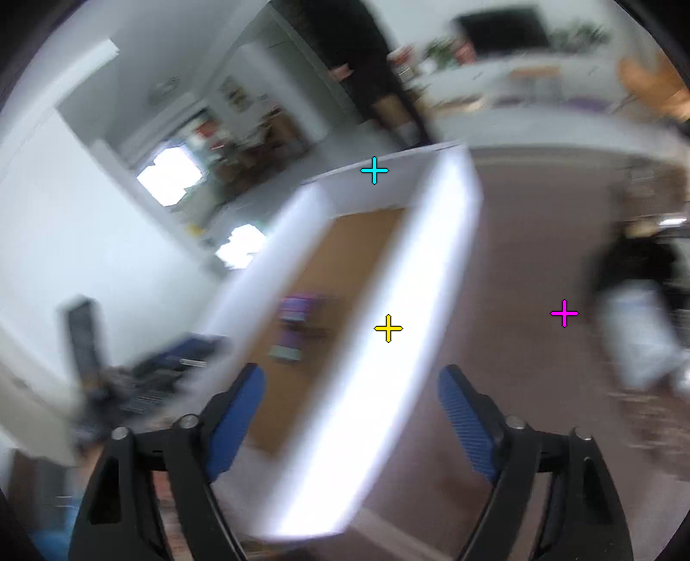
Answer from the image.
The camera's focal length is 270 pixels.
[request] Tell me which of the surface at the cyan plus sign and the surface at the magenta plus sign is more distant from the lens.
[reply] The surface at the cyan plus sign, by depth.
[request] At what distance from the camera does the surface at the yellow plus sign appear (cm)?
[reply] Looks like 21.0 cm.
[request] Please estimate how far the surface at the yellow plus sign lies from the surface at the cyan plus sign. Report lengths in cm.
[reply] Roughly 27.1 cm in a straight line.
